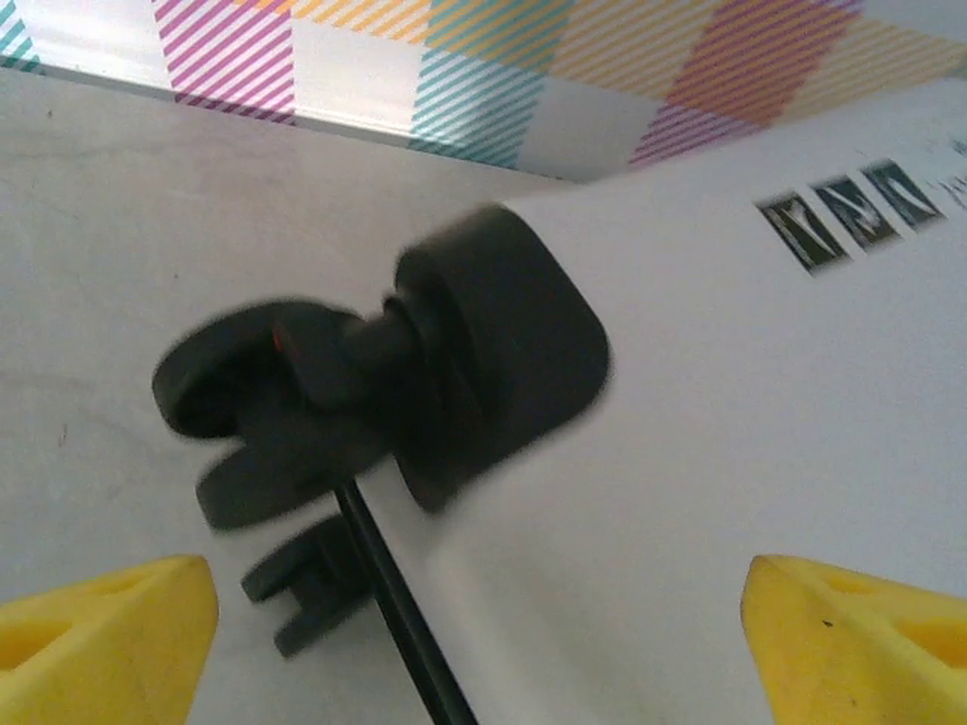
Operator: If image x increased to the left instead, would the x of the wheel at (240,385) minus the x of the caster housing at (499,346) be positive or negative?
Robot: Positive
Operator: A sideways reach starts at the wheel at (240,385) and ends at the caster housing at (499,346). Which image direction is that, right or left?
Robot: Right
